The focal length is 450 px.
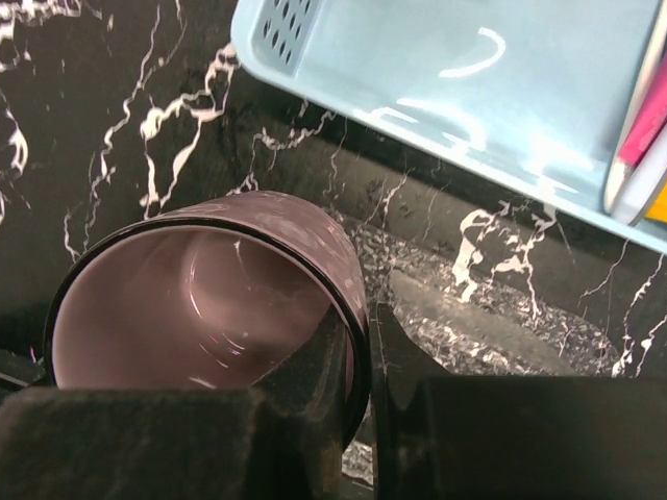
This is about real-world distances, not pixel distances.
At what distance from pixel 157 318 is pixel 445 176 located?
7.76 inches

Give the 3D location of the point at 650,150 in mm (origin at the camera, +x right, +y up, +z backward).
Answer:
(190, 60, -256)

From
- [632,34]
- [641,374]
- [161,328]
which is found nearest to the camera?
[161,328]

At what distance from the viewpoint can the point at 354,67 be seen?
10.95 inches

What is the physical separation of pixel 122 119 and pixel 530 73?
258mm

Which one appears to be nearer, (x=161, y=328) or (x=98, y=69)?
(x=161, y=328)

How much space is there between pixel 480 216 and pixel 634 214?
9.2 cm

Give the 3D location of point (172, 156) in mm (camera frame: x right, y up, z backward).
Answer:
(-103, 60, -297)

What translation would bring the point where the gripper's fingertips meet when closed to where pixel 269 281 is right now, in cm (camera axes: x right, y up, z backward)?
(-2.8, 0.7, -2.9)

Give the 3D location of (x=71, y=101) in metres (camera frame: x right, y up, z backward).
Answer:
(-0.165, 0.094, -0.296)

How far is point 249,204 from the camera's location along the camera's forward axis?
0.498 feet

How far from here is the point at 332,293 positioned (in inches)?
4.61

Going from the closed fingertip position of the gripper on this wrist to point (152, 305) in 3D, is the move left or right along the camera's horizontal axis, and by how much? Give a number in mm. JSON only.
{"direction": "left", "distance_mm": 64}

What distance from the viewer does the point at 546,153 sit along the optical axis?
0.278 meters

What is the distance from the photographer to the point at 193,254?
0.170 meters

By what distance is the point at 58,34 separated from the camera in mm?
290

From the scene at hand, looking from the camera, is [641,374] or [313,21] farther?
[641,374]

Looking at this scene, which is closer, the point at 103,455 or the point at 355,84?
the point at 103,455

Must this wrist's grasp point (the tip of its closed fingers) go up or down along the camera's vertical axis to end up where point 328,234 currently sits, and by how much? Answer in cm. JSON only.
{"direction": "up", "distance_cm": 2.4}

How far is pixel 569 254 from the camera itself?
0.290 metres

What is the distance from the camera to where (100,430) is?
0.033 meters

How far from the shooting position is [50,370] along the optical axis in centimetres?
12.9

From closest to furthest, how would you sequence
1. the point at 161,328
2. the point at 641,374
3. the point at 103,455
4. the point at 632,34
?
the point at 103,455
the point at 161,328
the point at 632,34
the point at 641,374

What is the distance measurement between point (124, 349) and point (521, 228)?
0.241 metres

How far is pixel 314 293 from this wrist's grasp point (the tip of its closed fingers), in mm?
29

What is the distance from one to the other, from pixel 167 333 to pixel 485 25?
0.249 metres
